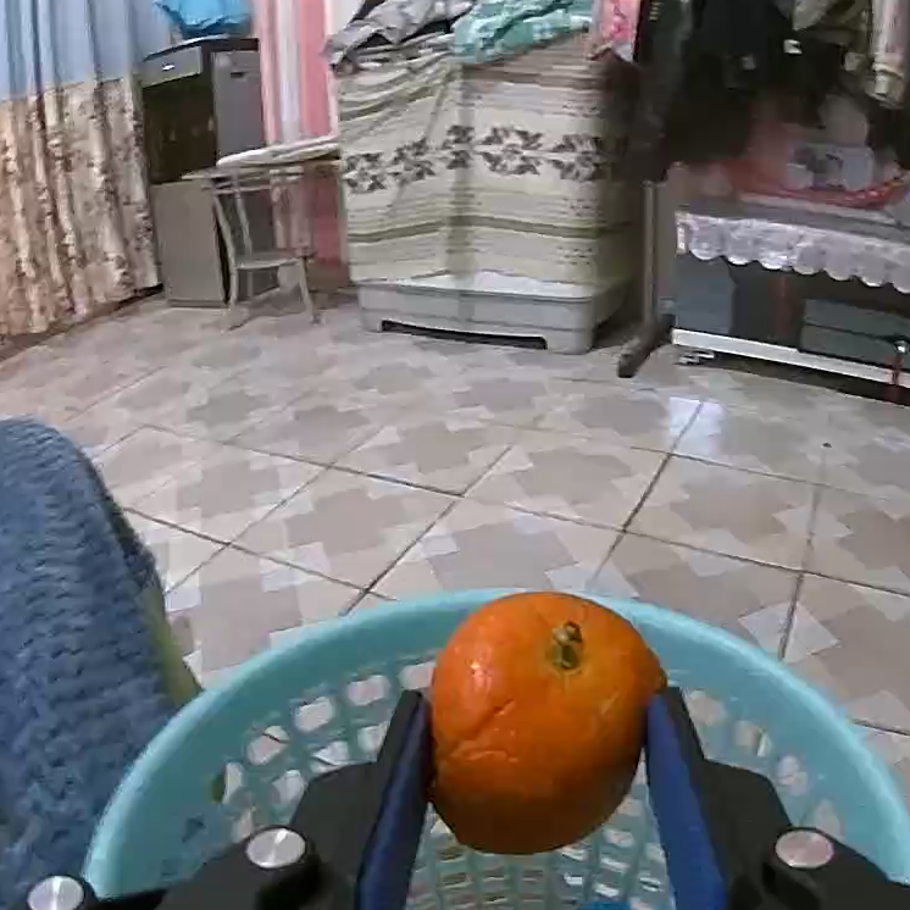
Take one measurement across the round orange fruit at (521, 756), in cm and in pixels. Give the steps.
Real size ≈ 4.4 cm
Edges: (489, 853), (576, 596)
Size in pixels = √((576 - 489)² + (853 - 596)²) = 271 px
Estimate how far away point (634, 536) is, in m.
1.231
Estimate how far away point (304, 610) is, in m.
1.064
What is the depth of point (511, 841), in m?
0.109
